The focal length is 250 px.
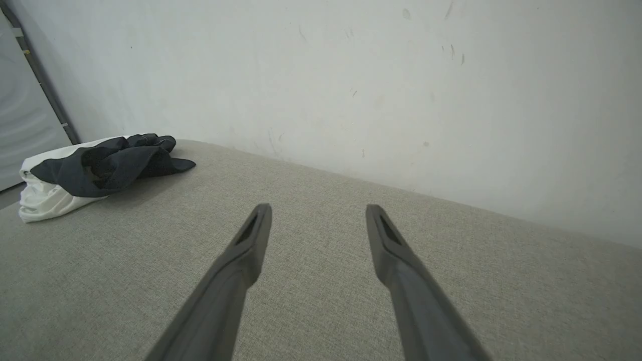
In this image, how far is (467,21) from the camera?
0.36 metres

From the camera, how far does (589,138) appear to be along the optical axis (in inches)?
13.95

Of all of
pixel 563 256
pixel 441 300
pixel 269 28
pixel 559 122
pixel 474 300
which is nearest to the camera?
pixel 441 300

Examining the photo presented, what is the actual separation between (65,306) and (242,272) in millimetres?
299

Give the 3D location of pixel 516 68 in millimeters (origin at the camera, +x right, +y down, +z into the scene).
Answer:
(296, -166, 359)

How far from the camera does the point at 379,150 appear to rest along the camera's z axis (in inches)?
21.09

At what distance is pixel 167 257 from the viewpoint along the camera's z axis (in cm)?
27.9

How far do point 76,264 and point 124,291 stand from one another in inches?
3.56

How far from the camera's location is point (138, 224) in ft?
1.08

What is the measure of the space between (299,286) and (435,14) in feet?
1.42

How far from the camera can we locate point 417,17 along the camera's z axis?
0.39 meters

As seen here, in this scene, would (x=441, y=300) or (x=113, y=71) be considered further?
(x=113, y=71)

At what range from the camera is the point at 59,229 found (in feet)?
1.09

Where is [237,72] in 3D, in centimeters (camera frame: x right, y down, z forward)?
(-20.4, -27.0, 62.2)

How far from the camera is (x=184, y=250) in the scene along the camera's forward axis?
285 mm

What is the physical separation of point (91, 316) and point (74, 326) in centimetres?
1.6

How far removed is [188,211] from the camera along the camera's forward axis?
348 millimetres

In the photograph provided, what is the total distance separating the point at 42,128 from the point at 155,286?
1.64m

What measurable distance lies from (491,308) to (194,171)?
476mm

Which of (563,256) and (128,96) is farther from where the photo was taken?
(128,96)

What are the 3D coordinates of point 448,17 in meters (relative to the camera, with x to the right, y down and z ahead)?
(0.198, -0.248, 0.371)

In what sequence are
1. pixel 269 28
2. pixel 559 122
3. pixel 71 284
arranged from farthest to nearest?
pixel 269 28, pixel 559 122, pixel 71 284

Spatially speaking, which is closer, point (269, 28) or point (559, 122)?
point (559, 122)
